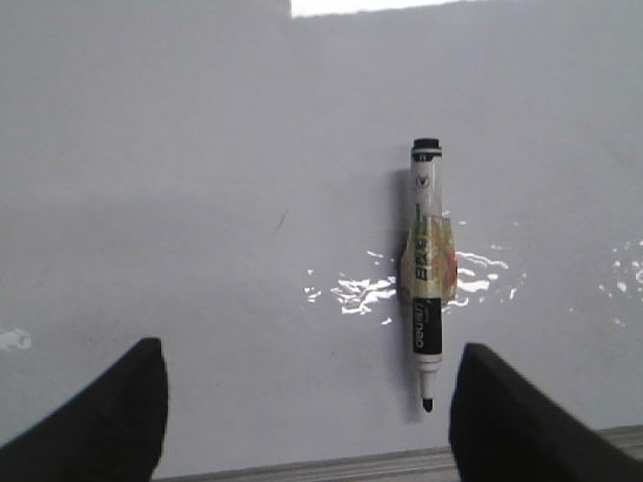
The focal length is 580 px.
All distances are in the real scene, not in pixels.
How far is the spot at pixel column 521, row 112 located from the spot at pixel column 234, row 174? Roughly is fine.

around 16 centimetres

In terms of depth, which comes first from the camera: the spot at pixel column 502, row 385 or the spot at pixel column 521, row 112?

the spot at pixel column 502, row 385

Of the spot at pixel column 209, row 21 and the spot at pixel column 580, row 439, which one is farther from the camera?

the spot at pixel column 209, row 21

